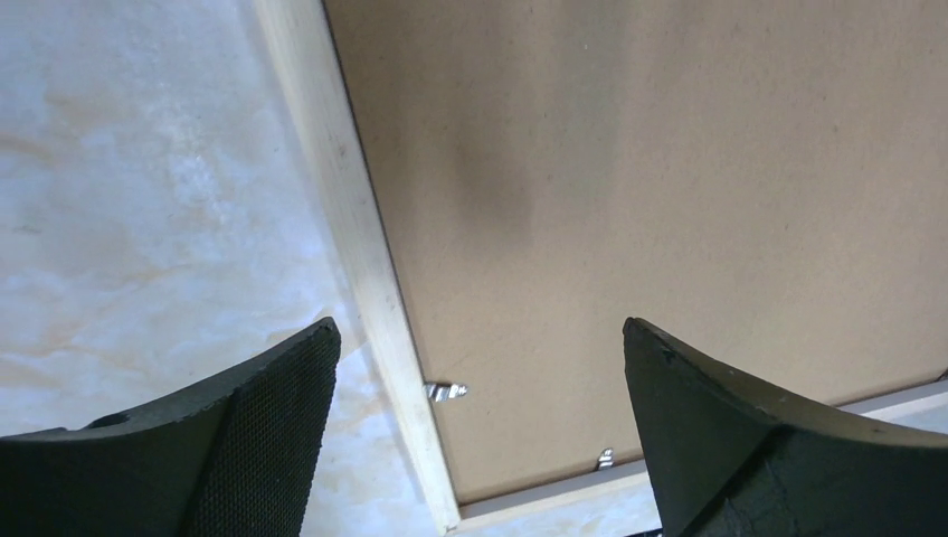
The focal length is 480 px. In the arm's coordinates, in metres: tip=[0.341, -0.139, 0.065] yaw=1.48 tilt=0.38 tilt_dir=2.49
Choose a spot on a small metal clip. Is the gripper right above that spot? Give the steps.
Small metal clip: pixel (443, 392)
Spot straight below the gripper: (455, 253)
Offset right in the image: about -0.008 m
Offset up in the image: about -0.078 m
Image right, in the arm's axes = (cos(yaw), sin(yaw)) = (cos(1.48), sin(1.48)) = (0.091, 0.996)
Image up, in the arm's axes = (-sin(yaw), cos(yaw)) = (-0.996, 0.091)
Move = offset right * image right + offset up * image up = -0.008 * (0.091, 0.996) + (-0.078) * (-0.996, 0.091) = (0.077, -0.015) m
Goal = tip + move = (0.341, -0.139) + (0.077, -0.015) = (0.418, -0.154) m
Length of the move = sqrt(0.077^2 + (-0.015)^2) = 0.078 m
Lined up (within 0.02 m)? 0.078 >= 0.02, so no
